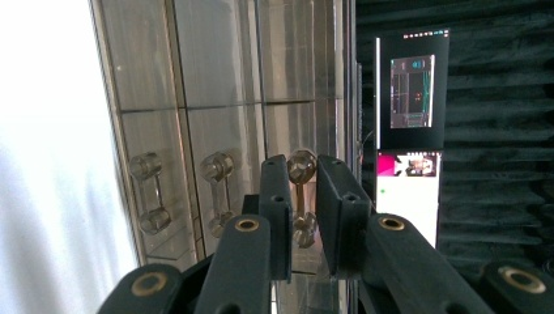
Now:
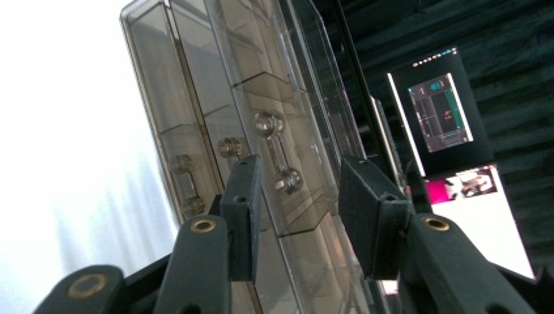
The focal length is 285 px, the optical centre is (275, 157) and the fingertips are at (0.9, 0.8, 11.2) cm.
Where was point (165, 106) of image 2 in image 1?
[133, 78]
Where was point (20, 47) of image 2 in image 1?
out of view
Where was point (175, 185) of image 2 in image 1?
[135, 193]
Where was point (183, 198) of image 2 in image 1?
[143, 211]
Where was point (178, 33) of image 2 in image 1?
out of view
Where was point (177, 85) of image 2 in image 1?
[154, 50]
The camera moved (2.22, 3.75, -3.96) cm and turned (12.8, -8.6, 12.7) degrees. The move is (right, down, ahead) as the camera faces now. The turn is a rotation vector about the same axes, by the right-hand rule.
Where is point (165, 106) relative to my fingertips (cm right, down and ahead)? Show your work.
Same point in image 1: (133, 78)
Lens distortion: small
Without the rotation = (133, 78) rotated by (-12.8, 8.6, -12.7) degrees = (180, 171)
Disparity in y = 171 - 106 = 65 px
Pixels from centre = 171 - 157 = 14 px
Depth = (focal length * move down - pixels from centre * move ahead) / disparity = (285 * 3.75 - 14 * (-3.96)) / 65 = (1068.75 - (-55.44)) / 65 = 1124.19 / 65 = 17.3 cm
Right of the camera = (x - centre x) * depth / focal length = (165 - 275) * 17.3 / 285 = -6.7 cm
Down from the camera = (y - centre y) * depth / focal length = (106 - 157) * 17.3 / 285 = -3.1 cm
From the fingertips = (right, down, depth) - fingertips = (-6.7, -3.1, 17.3) - (0.9, 0.8, 11.2) = (-7.6, -3.9, 6.1) cm
Between the fingers? no
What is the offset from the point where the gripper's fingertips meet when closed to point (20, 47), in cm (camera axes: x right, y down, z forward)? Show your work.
Same point in image 1: out of view, so can't triangulate
Depth by eye ≈ 12.4 cm
Right of the camera = (x - centre x) * depth / focal length = (20 - 275) * 12.4 / 285 = -11.1 cm
Down from the camera = (y - centre y) * depth / focal length = (47 - 157) * 12.4 / 285 = -4.8 cm
From the fingertips = (right, down, depth) - fingertips = (-11.1, -4.8, 12.4) - (0.9, 0.8, 11.2) = (-12.0, -5.6, 1.2) cm
Between the fingers? no
